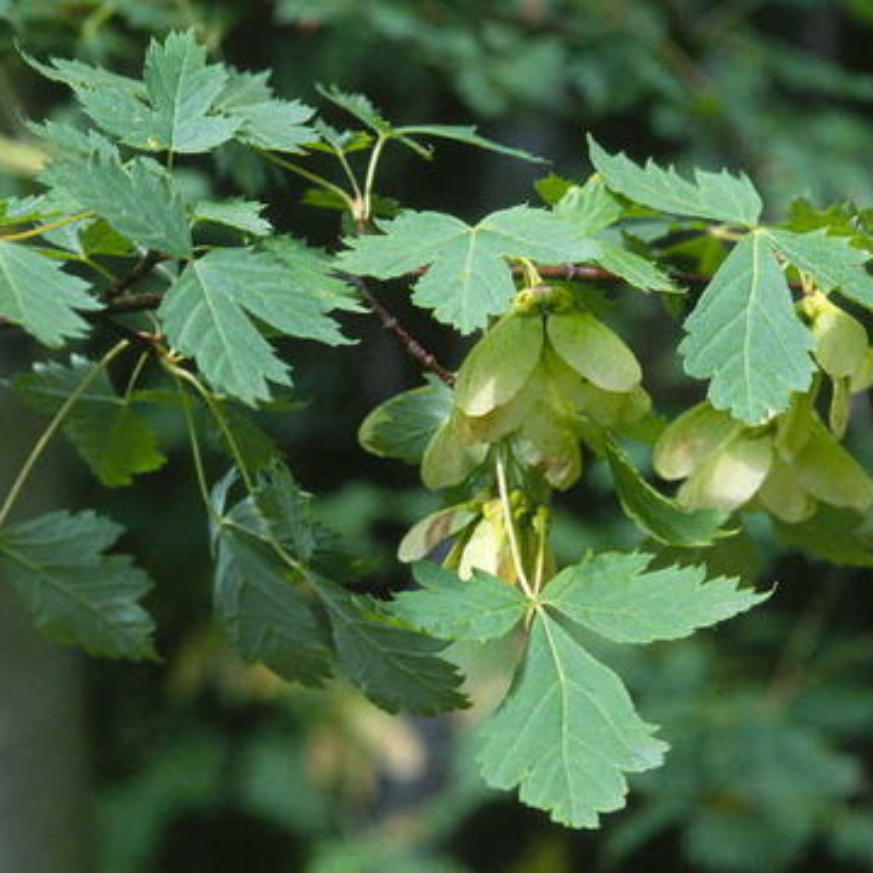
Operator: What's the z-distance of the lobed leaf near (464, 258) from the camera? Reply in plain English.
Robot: The depth is 453 millimeters.
